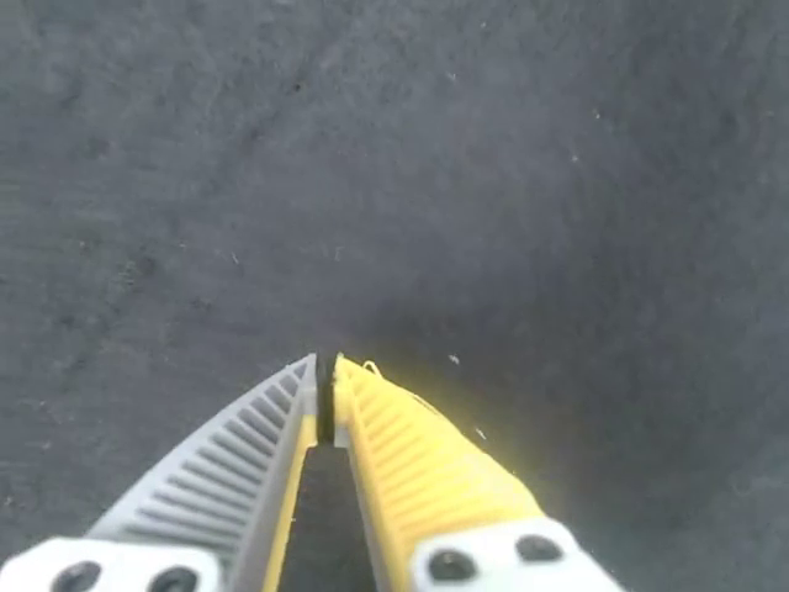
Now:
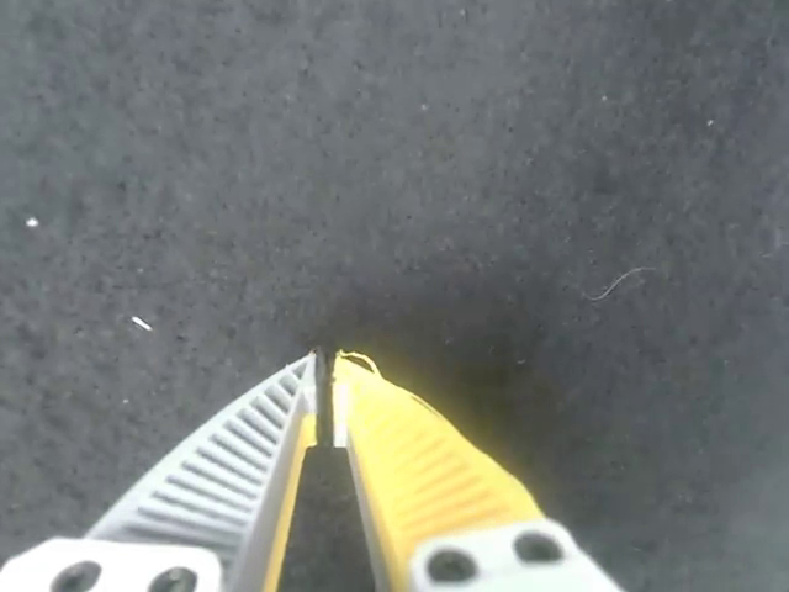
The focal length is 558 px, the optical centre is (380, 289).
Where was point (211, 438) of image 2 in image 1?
on the gripper
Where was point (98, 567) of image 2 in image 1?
on the gripper
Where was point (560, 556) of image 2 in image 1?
on the gripper
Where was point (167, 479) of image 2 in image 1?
on the gripper
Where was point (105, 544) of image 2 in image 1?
on the gripper
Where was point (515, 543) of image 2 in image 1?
on the gripper
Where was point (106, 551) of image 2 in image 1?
on the gripper
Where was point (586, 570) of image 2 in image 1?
on the gripper
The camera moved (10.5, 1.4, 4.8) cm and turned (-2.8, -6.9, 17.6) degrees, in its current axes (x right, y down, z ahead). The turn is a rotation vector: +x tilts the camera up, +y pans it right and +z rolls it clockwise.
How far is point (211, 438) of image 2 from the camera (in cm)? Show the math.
Match in image 1: it moves with the camera, so can't triangulate
Estimated depth ≈ 9.8 cm
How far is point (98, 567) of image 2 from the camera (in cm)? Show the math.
Match in image 1: it moves with the camera, so can't triangulate
Estimated depth ≈ 7.0 cm
